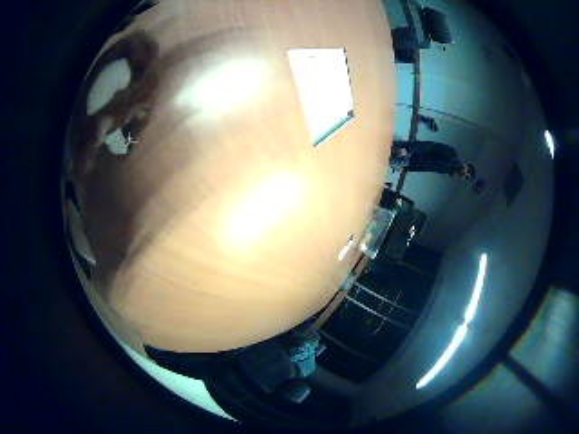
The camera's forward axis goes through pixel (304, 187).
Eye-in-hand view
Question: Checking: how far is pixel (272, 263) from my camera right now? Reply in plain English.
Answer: From the lens, pixel (272, 263) is about 0.248 m away.

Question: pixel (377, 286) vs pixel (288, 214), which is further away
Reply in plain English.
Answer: From the camera's viewpoint, the farther of pixel (377, 286) and pixel (288, 214) is pixel (377, 286).

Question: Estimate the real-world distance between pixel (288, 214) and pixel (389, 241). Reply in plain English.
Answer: Pixel (288, 214) and pixel (389, 241) sit about 1.027 m from each other.

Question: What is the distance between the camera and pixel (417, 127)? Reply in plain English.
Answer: The camera sees pixel (417, 127) at a depth of 1.789 m.

